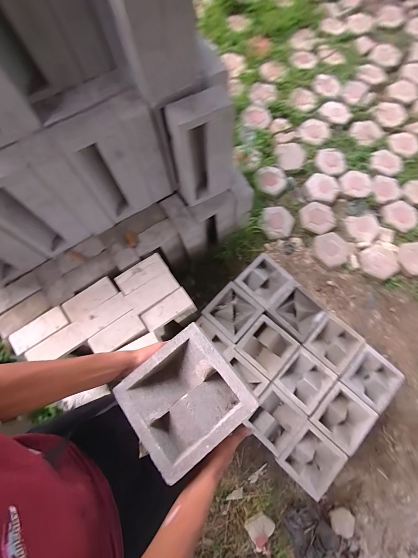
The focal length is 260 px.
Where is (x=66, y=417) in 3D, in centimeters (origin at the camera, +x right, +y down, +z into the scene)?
(-32.4, 32.3, 60.3)

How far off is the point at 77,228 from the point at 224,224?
0.650m

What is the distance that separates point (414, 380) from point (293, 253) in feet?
3.057

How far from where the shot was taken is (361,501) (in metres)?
1.134

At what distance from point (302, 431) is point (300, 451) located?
0.251ft

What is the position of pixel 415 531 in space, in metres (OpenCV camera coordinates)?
(1.006, 1.231, 1.110)

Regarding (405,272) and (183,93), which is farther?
(405,272)

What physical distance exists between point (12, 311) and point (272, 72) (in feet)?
7.194

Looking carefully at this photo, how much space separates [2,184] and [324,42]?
2535 mm

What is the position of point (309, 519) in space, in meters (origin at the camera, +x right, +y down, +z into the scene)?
(0.457, 1.090, 1.068)

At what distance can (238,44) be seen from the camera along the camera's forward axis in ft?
6.805

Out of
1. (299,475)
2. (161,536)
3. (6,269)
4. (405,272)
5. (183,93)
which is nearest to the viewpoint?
(161,536)

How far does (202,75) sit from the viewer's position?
2.747ft

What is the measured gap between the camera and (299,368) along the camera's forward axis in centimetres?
106.0

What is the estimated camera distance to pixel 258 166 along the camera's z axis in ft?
5.463

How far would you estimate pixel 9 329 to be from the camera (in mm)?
1033

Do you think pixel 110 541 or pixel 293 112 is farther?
pixel 293 112

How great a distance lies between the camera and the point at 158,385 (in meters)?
0.517

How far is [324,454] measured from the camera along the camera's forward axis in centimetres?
96.0

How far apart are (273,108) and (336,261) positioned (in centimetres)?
116.1

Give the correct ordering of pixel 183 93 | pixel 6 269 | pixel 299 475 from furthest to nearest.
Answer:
pixel 6 269 > pixel 299 475 > pixel 183 93

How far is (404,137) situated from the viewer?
174.1 cm

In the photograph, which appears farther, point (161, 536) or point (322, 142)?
point (322, 142)
